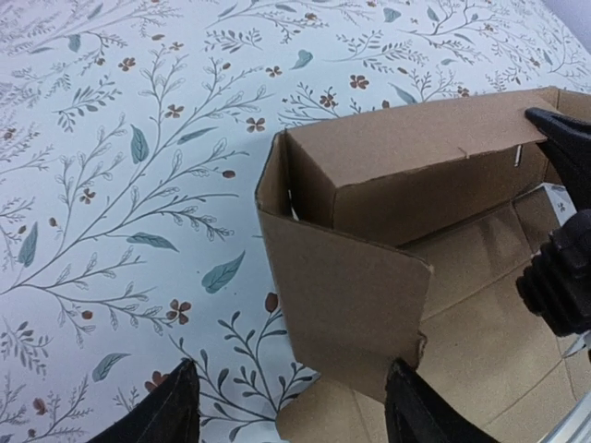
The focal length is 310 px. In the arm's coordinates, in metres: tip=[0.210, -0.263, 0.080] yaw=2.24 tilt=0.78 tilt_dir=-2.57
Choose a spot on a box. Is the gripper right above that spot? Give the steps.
Box: at (476, 221)
Where the gripper would land: (280, 356)
Error right in the image ≈ 0.140 m
Error up in the image ≈ 0.084 m
Image right, in the arm's axes = (cos(yaw), sin(yaw)) = (cos(2.24), sin(2.24)) = (-0.620, 0.784)
Image up, in the arm's axes = (-sin(yaw), cos(yaw)) = (-0.784, -0.620)
Move = error right · image right + error up · image up = 0.140 · (-0.620, 0.784) + 0.084 · (-0.784, -0.620) = (-0.153, 0.058) m
Goal = tip + move = (0.210, -0.263) + (-0.153, 0.058) = (0.057, -0.205) m
Length of the move = √((-0.153)² + 0.058²) = 0.164 m
Lined up (within 0.02 m)? 0.164 ≥ 0.02, so no
